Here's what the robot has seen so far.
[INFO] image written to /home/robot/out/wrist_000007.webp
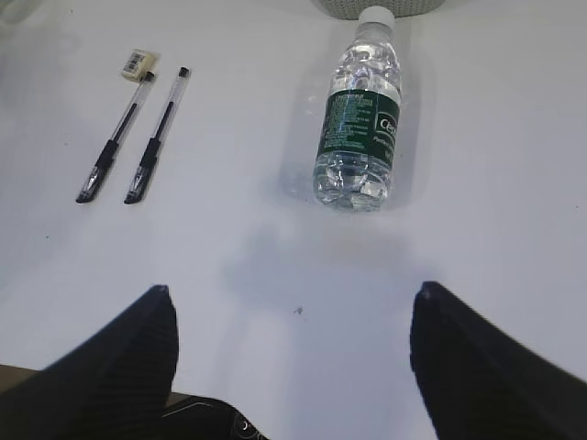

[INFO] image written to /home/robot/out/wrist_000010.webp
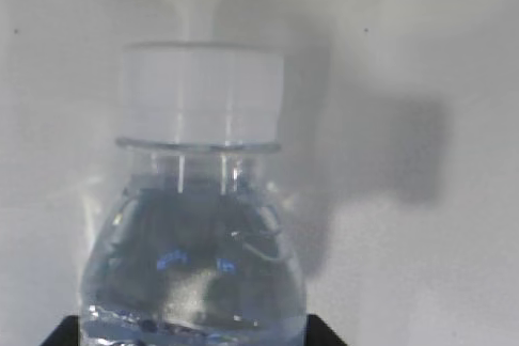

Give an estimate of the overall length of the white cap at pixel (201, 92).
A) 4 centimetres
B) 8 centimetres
A)
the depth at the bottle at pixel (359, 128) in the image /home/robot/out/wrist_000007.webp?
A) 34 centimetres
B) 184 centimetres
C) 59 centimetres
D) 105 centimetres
A)
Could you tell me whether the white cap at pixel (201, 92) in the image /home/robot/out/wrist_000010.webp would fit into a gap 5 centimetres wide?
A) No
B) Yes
B)
